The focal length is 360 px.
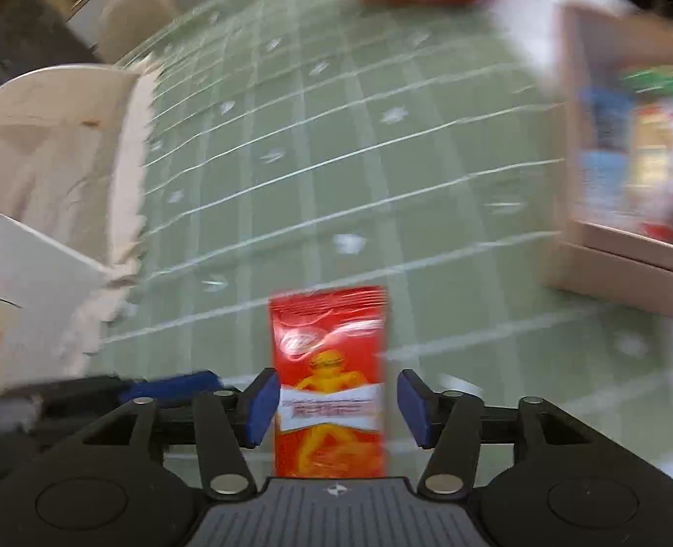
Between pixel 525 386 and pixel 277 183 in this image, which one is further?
pixel 277 183

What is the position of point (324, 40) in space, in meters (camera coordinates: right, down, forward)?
(-0.012, -0.242, 0.324)

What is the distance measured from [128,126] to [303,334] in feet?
1.296

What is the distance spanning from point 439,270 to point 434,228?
0.087ft

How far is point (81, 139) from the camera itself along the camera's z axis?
1.347 ft

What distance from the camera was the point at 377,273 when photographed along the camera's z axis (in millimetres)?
208

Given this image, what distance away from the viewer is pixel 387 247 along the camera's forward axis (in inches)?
8.35

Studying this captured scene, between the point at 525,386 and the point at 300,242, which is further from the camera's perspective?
the point at 300,242

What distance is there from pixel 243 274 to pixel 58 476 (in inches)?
7.94

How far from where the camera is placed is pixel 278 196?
0.258m

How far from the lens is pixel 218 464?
2.34 inches

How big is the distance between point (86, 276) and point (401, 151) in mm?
292

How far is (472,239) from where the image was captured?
0.195 meters

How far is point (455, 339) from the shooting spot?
17.9 centimetres

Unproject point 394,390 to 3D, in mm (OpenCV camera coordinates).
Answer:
(30, 61, 181)

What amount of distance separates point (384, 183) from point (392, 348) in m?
0.106

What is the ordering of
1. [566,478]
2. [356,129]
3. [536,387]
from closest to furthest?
1. [566,478]
2. [536,387]
3. [356,129]

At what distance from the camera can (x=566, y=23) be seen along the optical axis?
152mm

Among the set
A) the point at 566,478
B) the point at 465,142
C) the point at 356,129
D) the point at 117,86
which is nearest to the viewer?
the point at 566,478

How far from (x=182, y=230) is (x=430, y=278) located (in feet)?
0.666

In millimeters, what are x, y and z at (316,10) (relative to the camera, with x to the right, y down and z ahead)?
(-25, -322, 360)

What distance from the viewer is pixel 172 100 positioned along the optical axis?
15.40 inches
